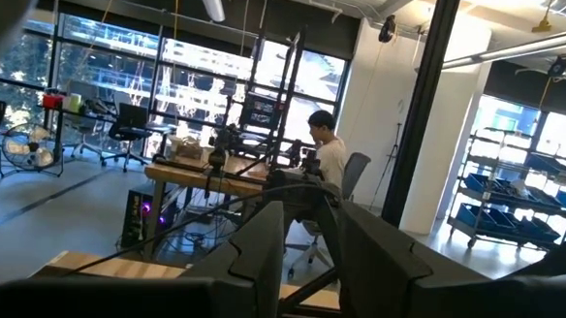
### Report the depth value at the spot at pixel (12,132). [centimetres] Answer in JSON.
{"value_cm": 371.3}

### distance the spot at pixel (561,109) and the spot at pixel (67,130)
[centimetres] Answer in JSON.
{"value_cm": 698.2}

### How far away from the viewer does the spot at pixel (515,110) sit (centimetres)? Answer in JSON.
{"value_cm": 465.0}

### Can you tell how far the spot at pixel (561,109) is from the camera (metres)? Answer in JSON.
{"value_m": 4.623}

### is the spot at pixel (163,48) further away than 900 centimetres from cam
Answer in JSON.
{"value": false}

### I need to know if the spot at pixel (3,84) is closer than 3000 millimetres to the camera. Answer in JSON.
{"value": false}

